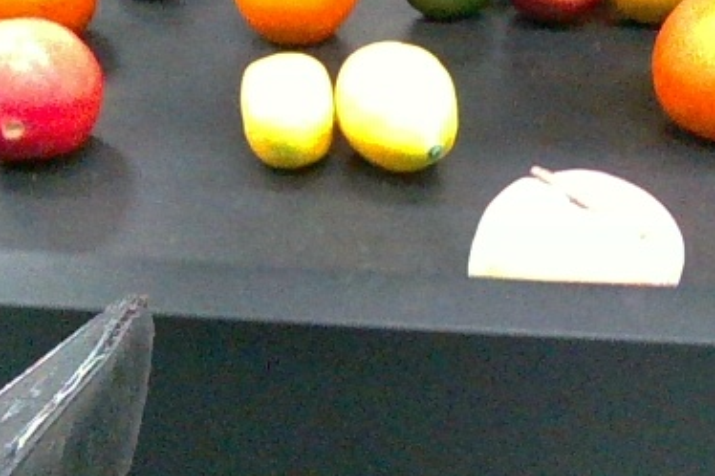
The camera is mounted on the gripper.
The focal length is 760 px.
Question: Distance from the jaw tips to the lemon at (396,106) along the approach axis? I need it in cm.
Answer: 28.0

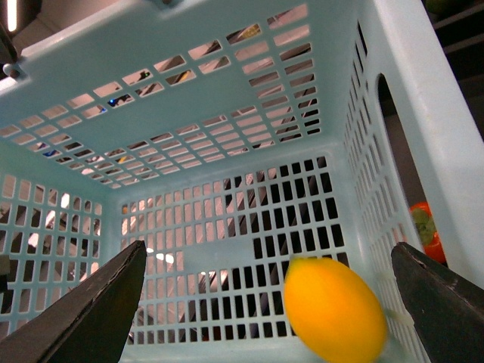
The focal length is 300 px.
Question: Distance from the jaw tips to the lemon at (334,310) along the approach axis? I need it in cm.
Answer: 5.7

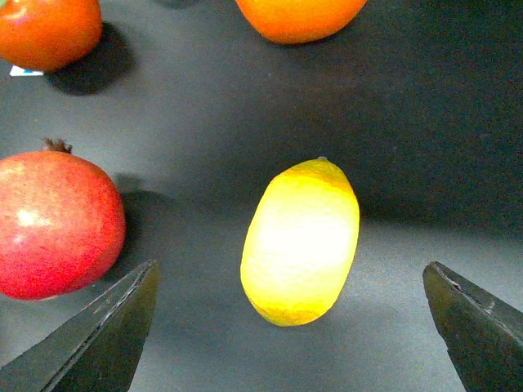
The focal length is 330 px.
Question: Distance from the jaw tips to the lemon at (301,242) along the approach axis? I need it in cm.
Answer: 3.1

